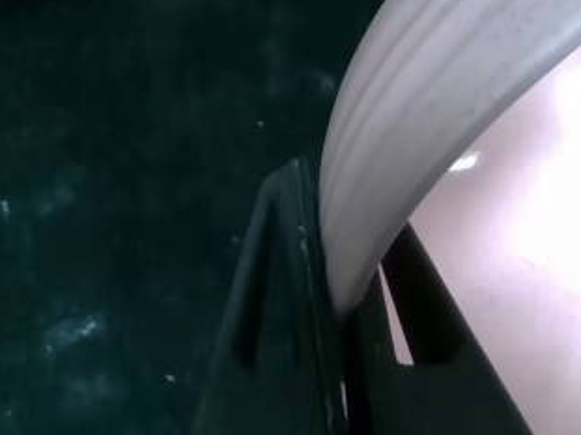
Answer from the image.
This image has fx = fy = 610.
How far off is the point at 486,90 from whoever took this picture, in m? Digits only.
0.067
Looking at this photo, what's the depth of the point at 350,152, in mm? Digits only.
87
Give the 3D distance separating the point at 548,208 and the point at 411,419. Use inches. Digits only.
3.7
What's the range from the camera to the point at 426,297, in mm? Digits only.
89
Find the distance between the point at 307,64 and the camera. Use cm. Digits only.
16.2
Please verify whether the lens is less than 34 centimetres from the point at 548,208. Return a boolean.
True
